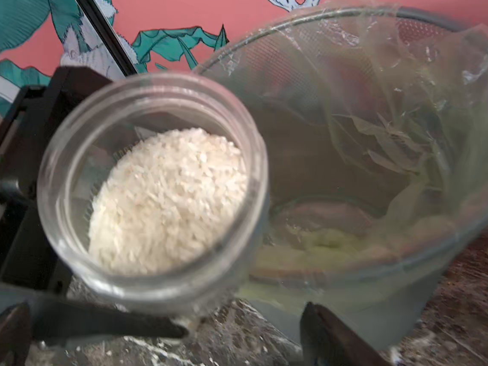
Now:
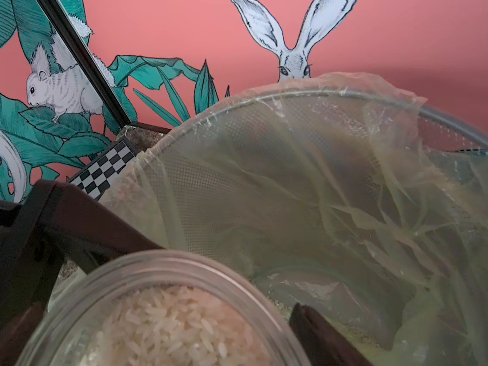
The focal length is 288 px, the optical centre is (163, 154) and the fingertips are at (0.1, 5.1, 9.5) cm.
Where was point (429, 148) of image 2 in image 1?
[408, 43]
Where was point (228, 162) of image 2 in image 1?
[247, 90]
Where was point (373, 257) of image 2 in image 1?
[375, 163]
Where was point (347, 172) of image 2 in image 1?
[349, 85]
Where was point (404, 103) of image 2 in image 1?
[387, 9]
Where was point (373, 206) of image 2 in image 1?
[371, 113]
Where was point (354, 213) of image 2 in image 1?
[356, 119]
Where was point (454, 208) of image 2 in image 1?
[427, 85]
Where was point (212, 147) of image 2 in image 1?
[234, 76]
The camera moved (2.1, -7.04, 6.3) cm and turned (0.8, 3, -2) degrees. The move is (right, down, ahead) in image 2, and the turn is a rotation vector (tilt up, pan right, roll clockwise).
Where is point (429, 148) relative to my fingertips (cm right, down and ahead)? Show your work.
Same point in image 1: (408, 43)
Lens distortion: small, but non-square pixels can throw off triangulation
Depth by eye ~ 17.7 cm
Right of the camera = (x - centre x) * depth / focal length = (429 - 163) * 17.7 / 288 = 16.3 cm
Down from the camera = (y - centre y) * depth / focal length = (148 - 154) * 17.7 / 288 = -0.4 cm
Offset = (right, down, depth) - fingertips = (16.3, -0.4, 17.7) - (0.1, 5.1, 9.5) = (16.2, -5.5, 8.2) cm
Would closing now pinch that exact spot? no
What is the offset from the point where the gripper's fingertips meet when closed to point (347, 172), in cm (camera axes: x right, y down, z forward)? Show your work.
Same point in image 1: (349, 85)
Lens distortion: small, but non-square pixels can throw off triangulation
Depth by eye ~ 23.0 cm
Right of the camera = (x - centre x) * depth / focal length = (347 - 163) * 23.0 / 288 = 14.7 cm
Down from the camera = (y - centre y) * depth / focal length = (172 - 154) * 23.0 / 288 = 1.4 cm
Offset = (right, down, depth) - fingertips = (14.7, 1.4, 23.0) - (0.1, 5.1, 9.5) = (14.6, -3.7, 13.5) cm
Would closing now pinch that exact spot? no
